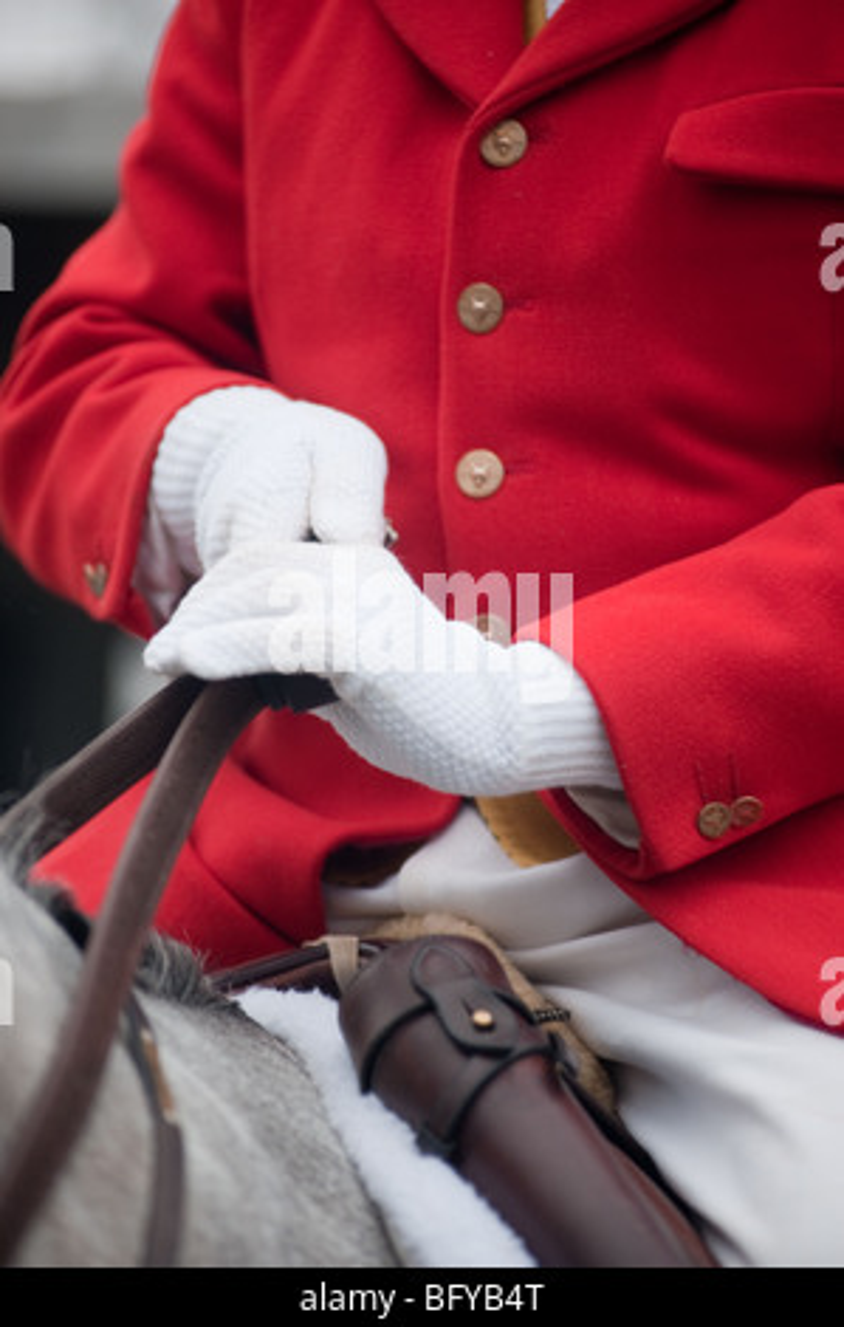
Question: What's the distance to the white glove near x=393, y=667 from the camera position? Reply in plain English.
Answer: The white glove near x=393, y=667 lies at roughly 91.6 centimeters from the camera.

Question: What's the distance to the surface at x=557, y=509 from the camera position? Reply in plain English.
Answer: The surface at x=557, y=509 lies at roughly 107.2 centimeters from the camera.

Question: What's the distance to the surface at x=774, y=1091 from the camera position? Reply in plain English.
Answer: The surface at x=774, y=1091 lies at roughly 94.6 centimeters from the camera.

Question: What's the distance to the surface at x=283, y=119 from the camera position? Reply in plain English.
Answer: The surface at x=283, y=119 lies at roughly 113.8 centimeters from the camera.

